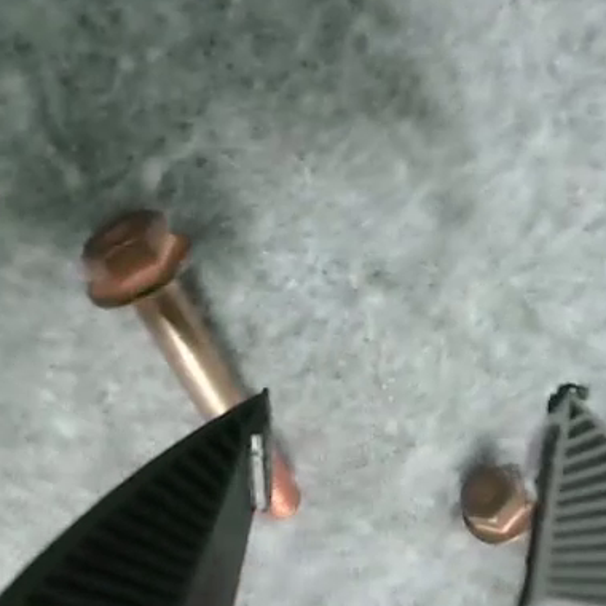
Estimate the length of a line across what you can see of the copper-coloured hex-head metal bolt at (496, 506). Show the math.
True span ~ 1.9 cm
Edges: (496, 464), (496, 543)
Span in the image = 543 - 464 = 79 px
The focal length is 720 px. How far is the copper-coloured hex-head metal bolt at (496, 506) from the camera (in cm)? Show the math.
Depth = focal length * true span / span in the image = 720 * 1.9 / 79 = 17.3 cm
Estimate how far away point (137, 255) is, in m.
0.121
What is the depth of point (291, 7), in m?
0.138
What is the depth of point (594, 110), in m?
0.178
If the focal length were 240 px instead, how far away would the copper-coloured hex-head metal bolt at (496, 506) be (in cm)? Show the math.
Depth = focal length * true span / span in the image = 240 * 1.9 / 79 = 5.8 cm
